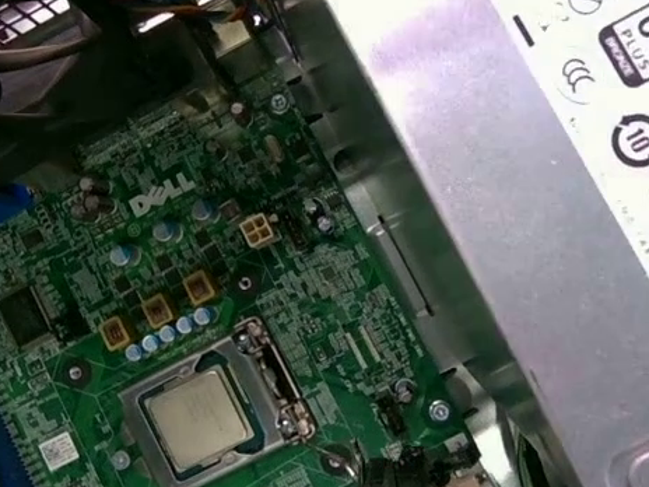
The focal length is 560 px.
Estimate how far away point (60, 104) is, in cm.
15.8
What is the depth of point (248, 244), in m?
0.201
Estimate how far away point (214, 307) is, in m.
0.213
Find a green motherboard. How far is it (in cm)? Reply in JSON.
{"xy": [200, 287], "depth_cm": 20.8}
